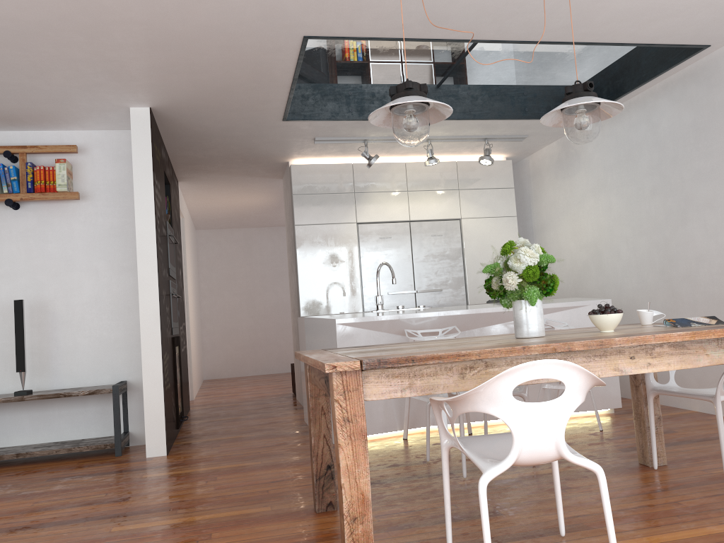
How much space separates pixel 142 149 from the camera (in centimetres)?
455

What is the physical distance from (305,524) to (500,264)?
4.62 feet

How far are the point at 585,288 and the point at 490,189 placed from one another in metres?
1.48

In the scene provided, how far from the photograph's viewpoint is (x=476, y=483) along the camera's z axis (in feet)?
10.3

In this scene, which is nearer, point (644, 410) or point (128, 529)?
point (128, 529)

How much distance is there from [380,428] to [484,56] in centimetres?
292

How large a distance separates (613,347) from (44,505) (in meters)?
2.96

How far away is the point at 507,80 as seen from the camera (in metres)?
5.41

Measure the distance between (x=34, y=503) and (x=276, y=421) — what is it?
238 centimetres

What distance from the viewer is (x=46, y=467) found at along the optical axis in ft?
14.1

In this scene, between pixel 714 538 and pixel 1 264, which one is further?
pixel 1 264

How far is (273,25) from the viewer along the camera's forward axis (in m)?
3.45

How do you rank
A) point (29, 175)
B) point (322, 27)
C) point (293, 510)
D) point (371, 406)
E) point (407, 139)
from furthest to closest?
1. point (29, 175)
2. point (371, 406)
3. point (322, 27)
4. point (293, 510)
5. point (407, 139)

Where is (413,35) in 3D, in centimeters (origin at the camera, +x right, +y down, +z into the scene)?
(30, -139, 370)

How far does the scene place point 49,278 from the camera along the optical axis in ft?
15.9

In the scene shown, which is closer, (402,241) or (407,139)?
(407,139)

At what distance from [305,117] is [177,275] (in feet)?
7.05

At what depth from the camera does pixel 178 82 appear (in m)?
4.15

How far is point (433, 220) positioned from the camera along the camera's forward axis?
6.64m

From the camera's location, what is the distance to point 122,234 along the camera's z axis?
499 centimetres

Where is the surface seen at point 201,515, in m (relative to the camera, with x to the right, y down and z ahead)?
(-0.76, 1.15, 2.95)

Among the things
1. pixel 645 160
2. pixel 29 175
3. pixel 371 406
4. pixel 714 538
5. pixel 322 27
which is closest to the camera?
pixel 714 538

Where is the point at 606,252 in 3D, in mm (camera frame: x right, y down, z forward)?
(2197, -174, 5623)
